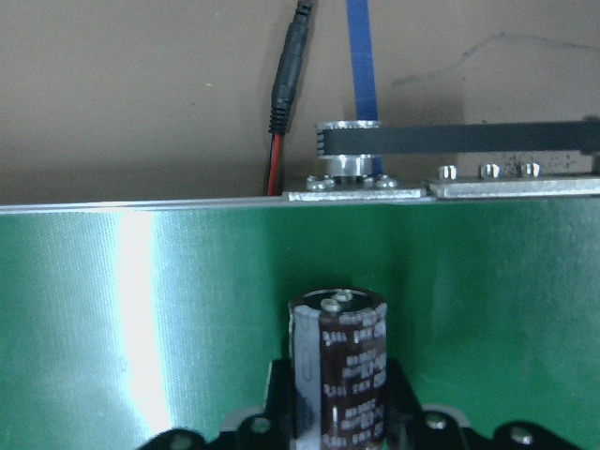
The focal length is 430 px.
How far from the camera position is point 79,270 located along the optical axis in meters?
0.157

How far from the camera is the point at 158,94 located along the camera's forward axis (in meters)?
0.209

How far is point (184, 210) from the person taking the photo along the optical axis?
15.0 centimetres

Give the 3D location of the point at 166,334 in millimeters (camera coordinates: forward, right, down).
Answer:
(160, -51, 41)

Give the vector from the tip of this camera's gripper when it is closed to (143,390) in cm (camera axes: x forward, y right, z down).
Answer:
(0.5, -7.2, 0.4)

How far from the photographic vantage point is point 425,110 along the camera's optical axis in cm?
20.9

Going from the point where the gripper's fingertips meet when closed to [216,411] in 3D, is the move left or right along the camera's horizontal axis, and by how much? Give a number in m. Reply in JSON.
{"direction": "left", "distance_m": 0.045}

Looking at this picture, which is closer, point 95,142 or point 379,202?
point 379,202

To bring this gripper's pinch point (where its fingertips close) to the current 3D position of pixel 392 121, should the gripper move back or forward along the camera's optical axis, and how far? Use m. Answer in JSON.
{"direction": "forward", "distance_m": 0.050}

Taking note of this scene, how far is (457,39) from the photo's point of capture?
0.666ft

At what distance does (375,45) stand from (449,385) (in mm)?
152

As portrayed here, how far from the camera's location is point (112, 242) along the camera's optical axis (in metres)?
0.154

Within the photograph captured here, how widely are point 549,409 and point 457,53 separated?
0.156 meters

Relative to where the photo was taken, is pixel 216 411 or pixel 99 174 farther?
pixel 99 174

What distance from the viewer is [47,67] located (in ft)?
0.684

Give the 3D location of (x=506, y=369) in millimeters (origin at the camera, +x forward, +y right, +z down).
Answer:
(158, 74, 54)

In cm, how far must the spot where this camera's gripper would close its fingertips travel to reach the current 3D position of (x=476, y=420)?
5.5

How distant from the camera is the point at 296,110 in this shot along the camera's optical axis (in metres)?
0.209

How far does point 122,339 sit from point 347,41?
0.531 ft

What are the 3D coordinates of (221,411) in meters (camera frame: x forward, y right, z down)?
(0.165, -0.032, 0.072)

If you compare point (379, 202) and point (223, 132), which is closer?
point (379, 202)

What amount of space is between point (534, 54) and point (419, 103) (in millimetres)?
58

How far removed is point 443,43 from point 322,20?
5.8cm

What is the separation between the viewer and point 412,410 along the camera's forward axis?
119mm

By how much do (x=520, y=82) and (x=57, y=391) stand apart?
0.241 m
